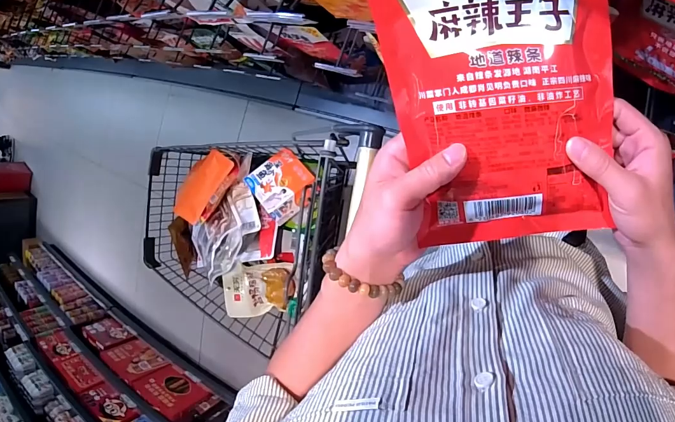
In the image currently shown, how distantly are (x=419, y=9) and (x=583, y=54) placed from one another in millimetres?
126

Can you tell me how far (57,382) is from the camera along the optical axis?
146.4cm

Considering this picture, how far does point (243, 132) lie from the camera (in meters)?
1.75

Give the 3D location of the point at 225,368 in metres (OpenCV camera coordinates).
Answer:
(-0.600, 0.804, 1.864)

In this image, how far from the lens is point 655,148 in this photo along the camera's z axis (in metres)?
0.22

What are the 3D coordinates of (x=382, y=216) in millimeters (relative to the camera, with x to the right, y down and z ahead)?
(33, 4, 288)

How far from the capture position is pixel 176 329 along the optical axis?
204.6 cm

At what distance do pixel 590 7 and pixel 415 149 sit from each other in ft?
0.58

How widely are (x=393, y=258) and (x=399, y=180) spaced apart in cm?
7.0

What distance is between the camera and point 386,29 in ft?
0.87

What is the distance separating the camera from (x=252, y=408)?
13.02 inches

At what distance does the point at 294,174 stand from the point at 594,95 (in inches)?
26.26

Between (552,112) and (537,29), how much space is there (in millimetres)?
63

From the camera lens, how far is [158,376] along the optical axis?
173.0 cm

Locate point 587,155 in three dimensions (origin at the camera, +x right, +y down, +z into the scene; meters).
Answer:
(0.181, -0.043, 0.243)

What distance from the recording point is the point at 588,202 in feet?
0.89

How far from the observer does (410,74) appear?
269 millimetres
